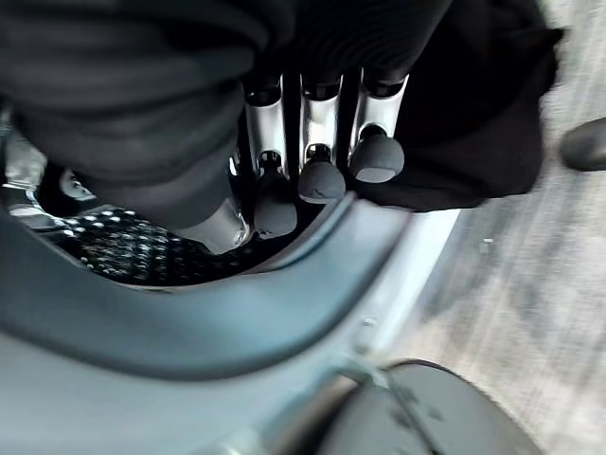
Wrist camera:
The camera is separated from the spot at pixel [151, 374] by 12.3 cm.
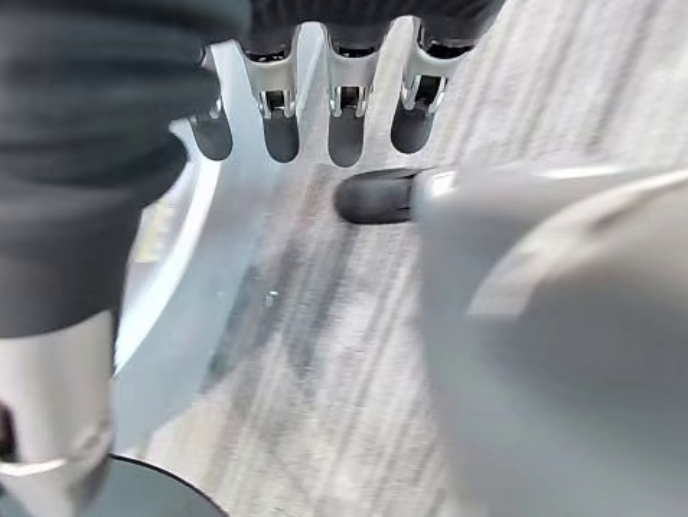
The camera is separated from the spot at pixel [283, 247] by 57.7 cm.
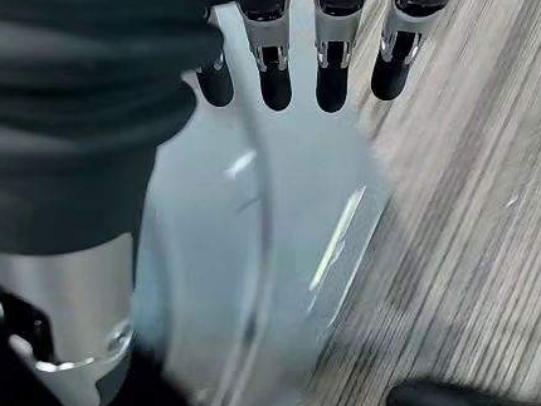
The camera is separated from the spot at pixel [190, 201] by 15.2 cm.
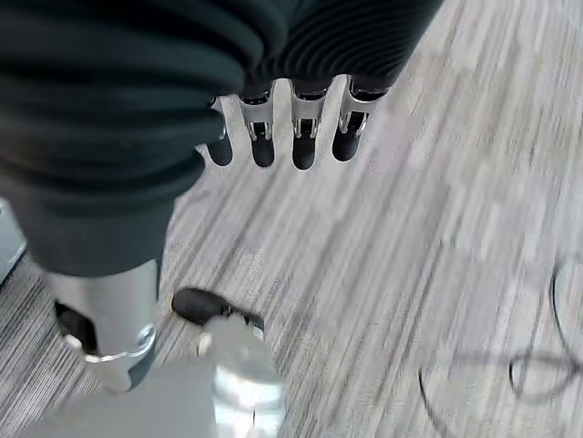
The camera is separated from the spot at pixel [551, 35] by 84.1 cm.
